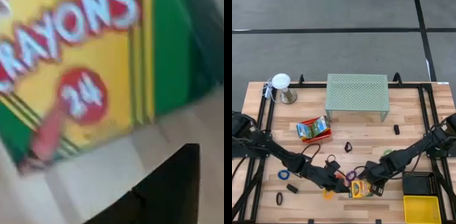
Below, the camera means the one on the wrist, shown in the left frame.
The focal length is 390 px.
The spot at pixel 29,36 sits 11 cm from the camera.
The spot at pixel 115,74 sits 10 cm from the camera.
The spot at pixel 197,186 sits 9 cm from the camera.
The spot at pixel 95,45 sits 10 cm from the camera.
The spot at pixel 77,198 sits 16 cm from the camera.
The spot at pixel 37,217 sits 17 cm from the camera.
